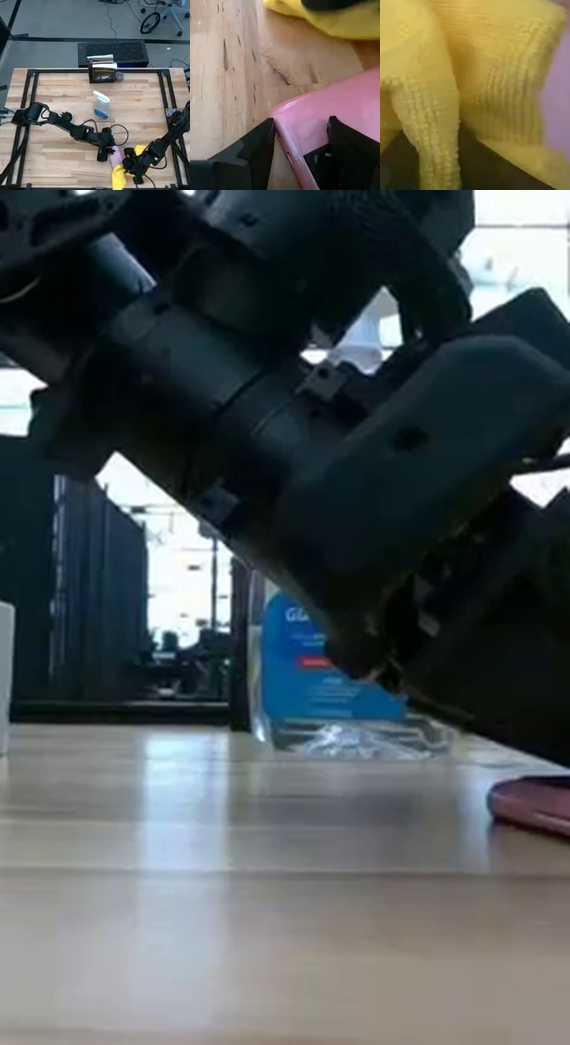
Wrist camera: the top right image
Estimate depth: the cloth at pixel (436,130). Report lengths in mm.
91
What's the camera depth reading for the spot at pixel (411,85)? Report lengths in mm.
92
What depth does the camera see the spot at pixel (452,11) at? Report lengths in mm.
110
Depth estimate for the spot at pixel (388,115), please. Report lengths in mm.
105
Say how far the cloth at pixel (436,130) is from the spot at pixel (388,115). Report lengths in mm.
24
